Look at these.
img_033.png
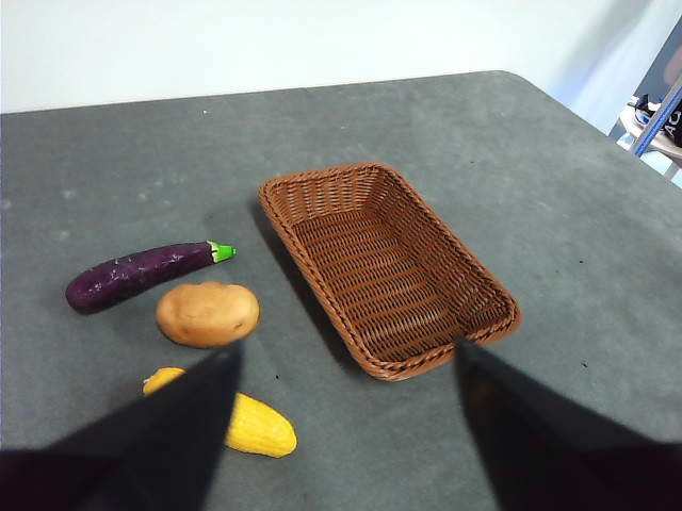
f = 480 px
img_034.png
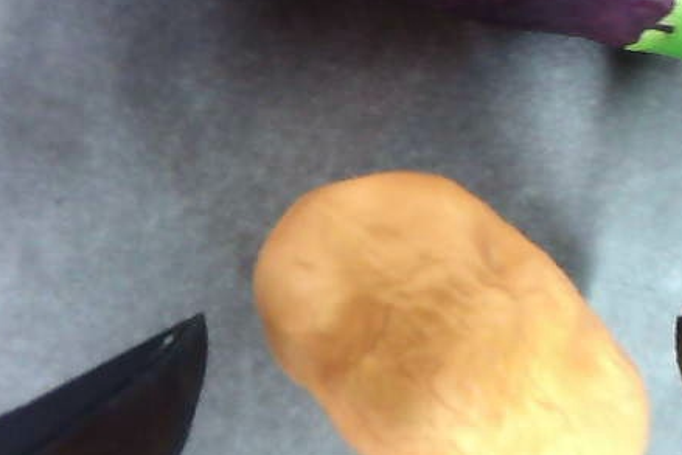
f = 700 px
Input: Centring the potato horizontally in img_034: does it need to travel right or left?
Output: Left
